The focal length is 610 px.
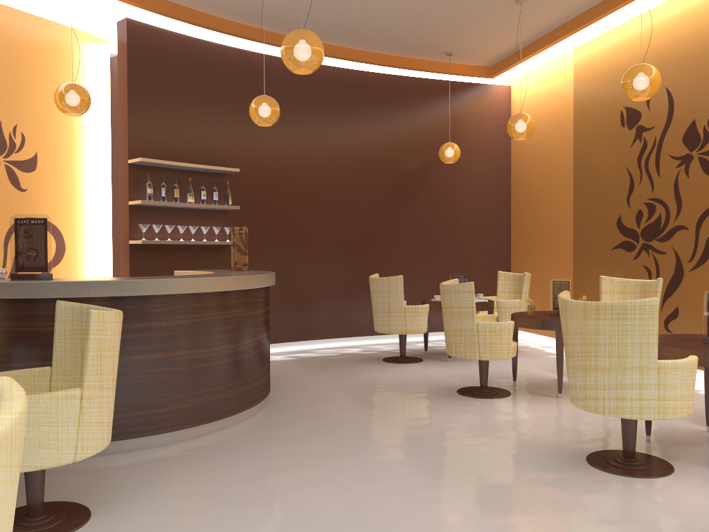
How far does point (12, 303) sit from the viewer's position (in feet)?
12.1

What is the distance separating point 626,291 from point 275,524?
4755mm

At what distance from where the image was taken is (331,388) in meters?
5.75

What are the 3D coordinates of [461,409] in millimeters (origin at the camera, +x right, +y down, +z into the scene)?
(863, 1154, 4955)

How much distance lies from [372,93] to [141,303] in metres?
5.62

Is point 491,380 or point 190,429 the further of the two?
point 491,380

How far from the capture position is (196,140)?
7226mm

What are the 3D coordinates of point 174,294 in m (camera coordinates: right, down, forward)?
(-1.19, 0.19, 4.04)

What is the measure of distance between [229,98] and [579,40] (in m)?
4.37

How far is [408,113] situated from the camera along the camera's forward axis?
8823 mm

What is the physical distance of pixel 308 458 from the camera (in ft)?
12.4

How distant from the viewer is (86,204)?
702 cm

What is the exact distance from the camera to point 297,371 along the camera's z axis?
657 cm

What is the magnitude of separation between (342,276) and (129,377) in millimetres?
4755

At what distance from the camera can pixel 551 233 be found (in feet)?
27.5

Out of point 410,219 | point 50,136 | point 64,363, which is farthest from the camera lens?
point 410,219

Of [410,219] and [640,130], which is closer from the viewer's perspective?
[640,130]

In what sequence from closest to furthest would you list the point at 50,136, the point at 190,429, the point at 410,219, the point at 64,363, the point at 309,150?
the point at 64,363 < the point at 190,429 < the point at 50,136 < the point at 309,150 < the point at 410,219

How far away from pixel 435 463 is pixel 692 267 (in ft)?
12.9

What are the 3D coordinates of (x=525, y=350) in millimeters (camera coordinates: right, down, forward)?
(2204, 1091, 7899)

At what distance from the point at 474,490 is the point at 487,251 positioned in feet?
20.8

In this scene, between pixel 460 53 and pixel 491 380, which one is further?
pixel 460 53

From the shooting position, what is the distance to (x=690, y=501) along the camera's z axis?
3.10m
